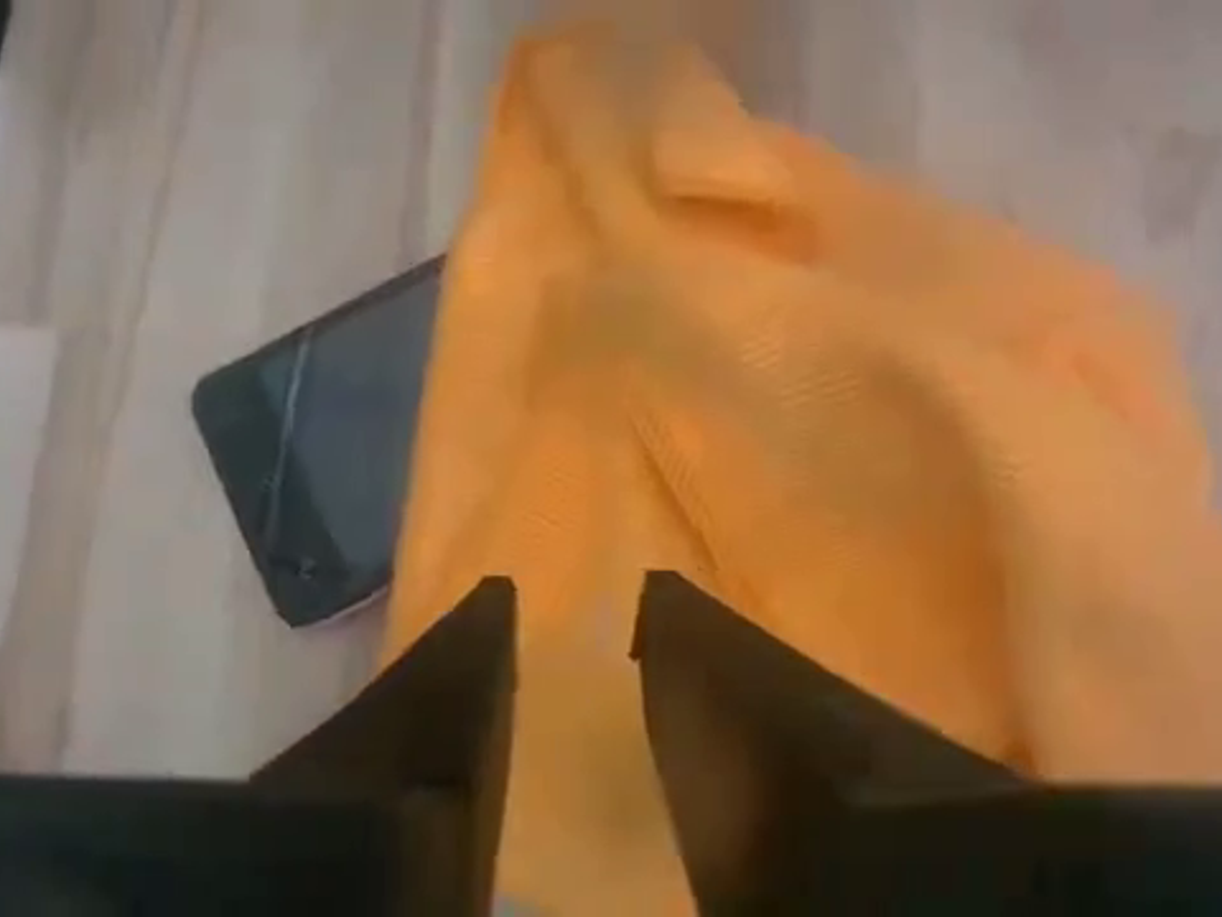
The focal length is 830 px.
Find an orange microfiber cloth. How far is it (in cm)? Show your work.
Position in the image: (795, 393)
Edge pixels: (408, 515), (1175, 354)
Apparent span = sqrt((1175 - 408)**2 + (515 - 354)**2) = 784 px
Real span ~ 18.0 cm
Distance = focal length * real span / apparent span = 830 * 18.0 / 784 = 19.1 cm
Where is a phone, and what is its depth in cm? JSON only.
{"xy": [304, 408], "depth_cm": 21.8}
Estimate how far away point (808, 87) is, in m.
0.223
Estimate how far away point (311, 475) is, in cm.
21.3
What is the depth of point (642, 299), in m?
0.189
